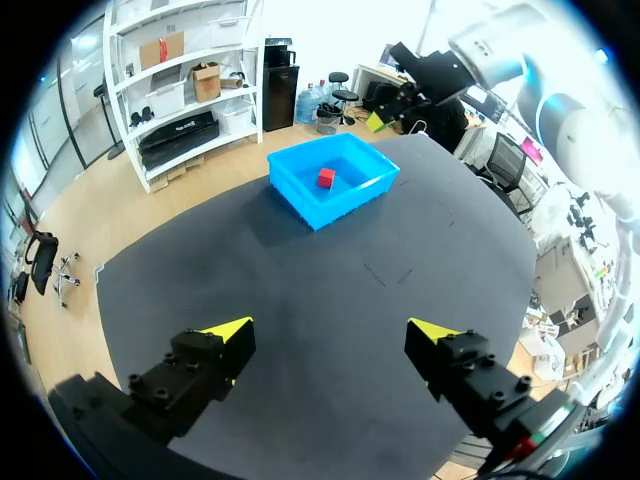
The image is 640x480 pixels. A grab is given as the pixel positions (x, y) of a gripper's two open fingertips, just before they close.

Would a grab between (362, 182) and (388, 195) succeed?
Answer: Yes

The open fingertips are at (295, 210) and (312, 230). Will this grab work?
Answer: No

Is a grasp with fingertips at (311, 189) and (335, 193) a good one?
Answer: No

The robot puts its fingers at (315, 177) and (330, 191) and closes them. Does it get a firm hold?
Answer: Yes

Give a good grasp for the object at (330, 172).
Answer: [[313, 180], [337, 185]]

